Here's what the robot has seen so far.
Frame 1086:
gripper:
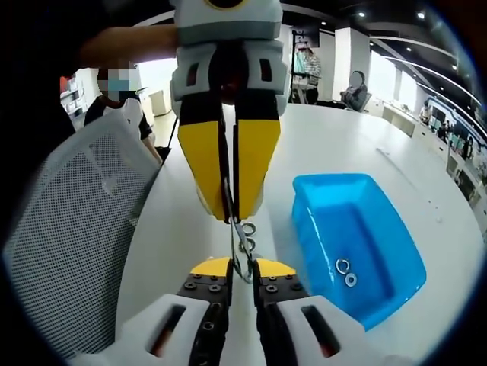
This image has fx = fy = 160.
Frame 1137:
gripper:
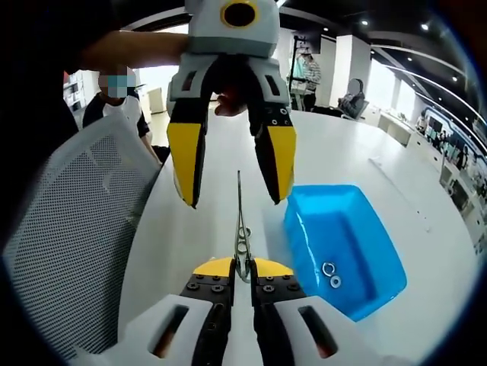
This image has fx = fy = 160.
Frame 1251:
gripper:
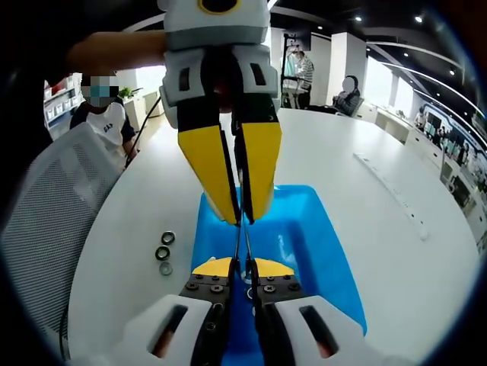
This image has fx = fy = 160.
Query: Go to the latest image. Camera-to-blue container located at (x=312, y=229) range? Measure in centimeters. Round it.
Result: 16 centimeters
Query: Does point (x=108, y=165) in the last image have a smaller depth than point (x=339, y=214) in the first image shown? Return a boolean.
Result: False
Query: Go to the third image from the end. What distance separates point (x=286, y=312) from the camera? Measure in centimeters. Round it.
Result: 5 centimeters
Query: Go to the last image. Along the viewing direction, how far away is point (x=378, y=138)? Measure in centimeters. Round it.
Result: 52 centimeters
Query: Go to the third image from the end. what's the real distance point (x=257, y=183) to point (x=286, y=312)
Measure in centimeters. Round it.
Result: 6 centimeters
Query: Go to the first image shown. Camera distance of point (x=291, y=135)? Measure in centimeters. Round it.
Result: 39 centimeters
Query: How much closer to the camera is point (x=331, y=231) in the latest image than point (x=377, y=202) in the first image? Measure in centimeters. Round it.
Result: 3 centimeters
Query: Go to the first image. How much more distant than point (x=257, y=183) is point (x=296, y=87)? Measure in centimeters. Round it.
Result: 175 centimeters
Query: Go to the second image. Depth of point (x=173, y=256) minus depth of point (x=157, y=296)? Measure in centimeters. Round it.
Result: 4 centimeters
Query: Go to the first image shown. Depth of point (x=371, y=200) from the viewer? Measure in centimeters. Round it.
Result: 17 centimeters
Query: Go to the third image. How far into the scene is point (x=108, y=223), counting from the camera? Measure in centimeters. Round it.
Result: 18 centimeters
